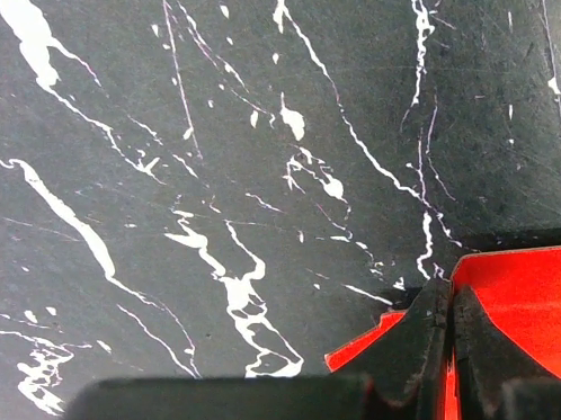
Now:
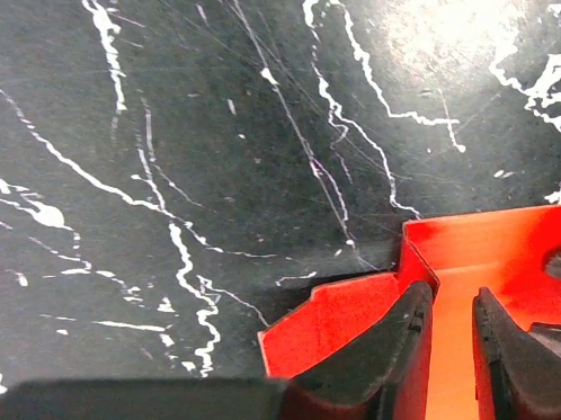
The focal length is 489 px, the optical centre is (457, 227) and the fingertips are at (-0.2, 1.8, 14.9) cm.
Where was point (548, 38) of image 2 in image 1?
out of view
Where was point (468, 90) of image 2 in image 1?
out of view
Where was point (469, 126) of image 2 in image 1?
out of view
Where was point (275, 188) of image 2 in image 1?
[527, 196]
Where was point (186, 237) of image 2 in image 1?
[434, 226]
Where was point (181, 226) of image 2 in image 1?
[433, 216]
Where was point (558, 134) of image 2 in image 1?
out of view
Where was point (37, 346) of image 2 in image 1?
[296, 293]
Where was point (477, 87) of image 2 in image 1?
out of view
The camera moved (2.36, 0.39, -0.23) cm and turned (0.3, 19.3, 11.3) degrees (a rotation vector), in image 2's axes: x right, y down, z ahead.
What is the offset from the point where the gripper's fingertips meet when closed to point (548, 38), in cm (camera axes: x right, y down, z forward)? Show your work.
In image 1: out of view, so can't triangulate
Estimated depth ≈ 14.0 cm
Right of the camera = (x - centre x) · depth / focal length = (548 - 457) · 14.0 / 489 = 2.6 cm
Down from the camera = (y - centre y) · depth / focal length = (38 - 227) · 14.0 / 489 = -5.4 cm
From the fingertips = (right, down, depth) - fingertips = (2.6, -5.4, 14.0) - (-0.2, 1.8, 14.9) = (2.8, -7.2, -0.9) cm
Between the fingers? no
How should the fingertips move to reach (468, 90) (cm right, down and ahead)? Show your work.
In image 1: out of view, so can't triangulate
Estimated depth ≈ 14.2 cm
Right of the camera = (x - centre x) · depth / focal length = (468 - 457) · 14.2 / 489 = 0.3 cm
Down from the camera = (y - centre y) · depth / focal length = (90 - 227) · 14.2 / 489 = -4.0 cm
From the fingertips = (right, down, depth) - fingertips = (0.3, -4.0, 14.2) - (-0.2, 1.8, 14.9) = (0.5, -5.8, -0.7) cm
Between the fingers? no
